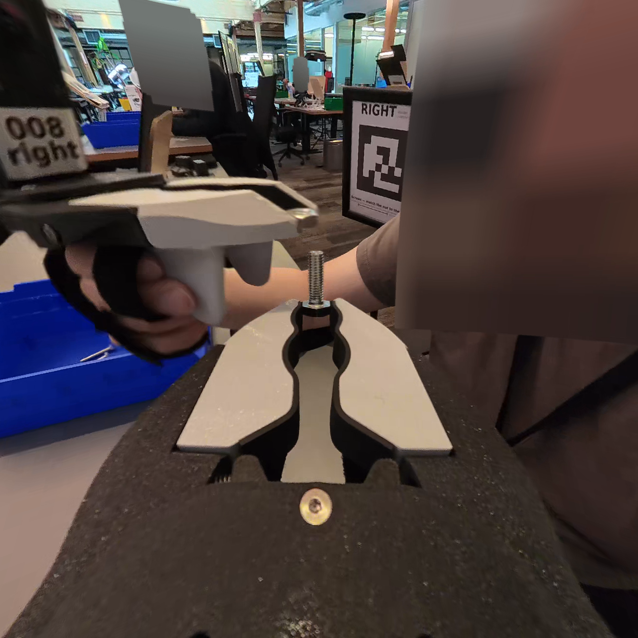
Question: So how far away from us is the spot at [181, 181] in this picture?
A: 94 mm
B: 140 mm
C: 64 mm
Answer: B

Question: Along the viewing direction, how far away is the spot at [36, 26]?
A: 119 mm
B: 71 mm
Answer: A

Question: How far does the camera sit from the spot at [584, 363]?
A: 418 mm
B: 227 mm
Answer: B

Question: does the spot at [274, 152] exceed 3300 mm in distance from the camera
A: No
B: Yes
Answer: B

